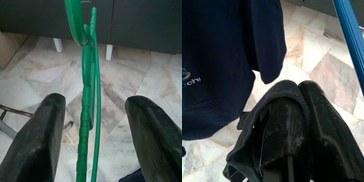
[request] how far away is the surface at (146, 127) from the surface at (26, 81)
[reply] Just about 106.4 cm.
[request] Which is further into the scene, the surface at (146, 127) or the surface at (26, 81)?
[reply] The surface at (26, 81).
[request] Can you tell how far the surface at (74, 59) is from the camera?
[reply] Roughly 111.7 cm.
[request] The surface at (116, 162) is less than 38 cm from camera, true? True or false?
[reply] false
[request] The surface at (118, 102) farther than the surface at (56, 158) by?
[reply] By about 85.8 cm.
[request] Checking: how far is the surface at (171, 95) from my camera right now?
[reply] It's 94.5 cm away.
